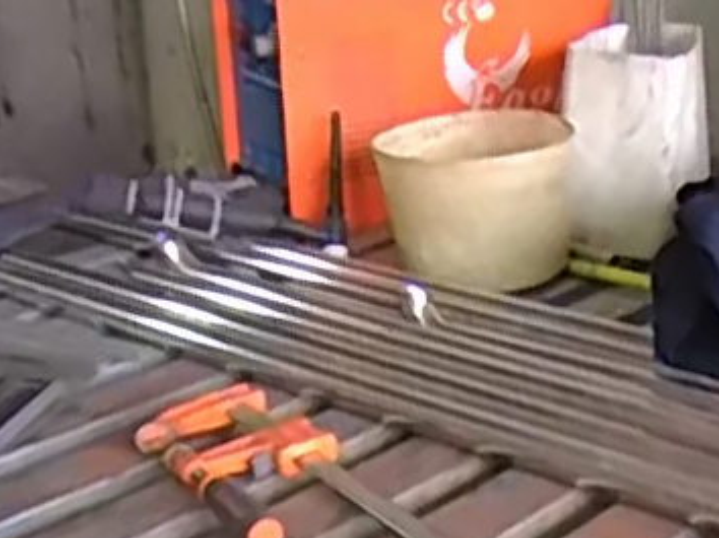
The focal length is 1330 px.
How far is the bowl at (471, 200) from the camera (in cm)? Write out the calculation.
Edges: (372, 159), (570, 159)
Real span ≈ 16.3 cm
Apparent span = 570 − 372 = 198 px
Distance from the camera = focal length × real span / apparent span = 1330 × 16.3 / 198 = 109.5 cm
